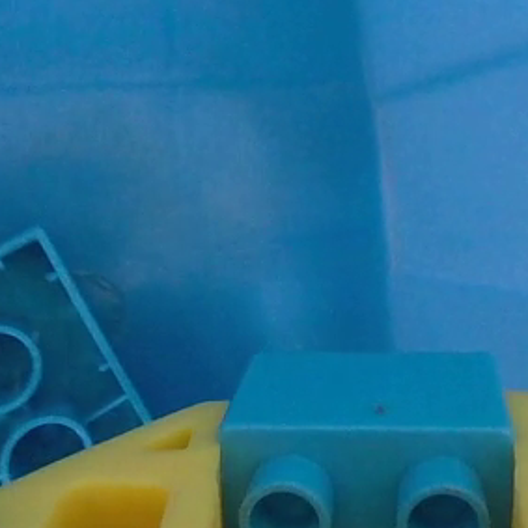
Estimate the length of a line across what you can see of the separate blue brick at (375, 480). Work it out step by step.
True span: about 2.9 cm
Opposite edges: (222, 480), (512, 480)
Apparent span = 512 - 222 = 290 px
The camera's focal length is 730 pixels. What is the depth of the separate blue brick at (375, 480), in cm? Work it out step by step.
Distance from the camera = focal length * true span / apparent span = 730 * 2.9 / 290 = 7.3 cm
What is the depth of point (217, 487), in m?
0.07
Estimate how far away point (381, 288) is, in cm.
15.3
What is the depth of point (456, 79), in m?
0.13
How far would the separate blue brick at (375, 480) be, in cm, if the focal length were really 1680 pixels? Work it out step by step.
Distance from the camera = focal length * true span / apparent span = 1680 * 2.9 / 290 = 16.8 cm
